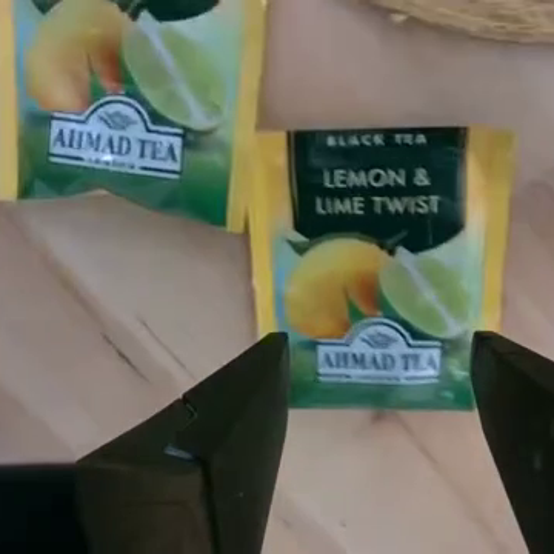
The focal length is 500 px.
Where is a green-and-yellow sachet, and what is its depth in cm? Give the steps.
Pixel: (376, 262)
Edge pixels: (378, 406), (382, 129)
Size in the image = √((382 - 378)² + (406 - 129)²) = 277 px
Real size ≈ 7.3 cm
Distance = focal length · real size / size in the image = 500 · 7.3 / 277 = 13.2 cm
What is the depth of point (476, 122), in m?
0.119
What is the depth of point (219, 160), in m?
0.121
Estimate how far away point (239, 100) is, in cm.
11.8
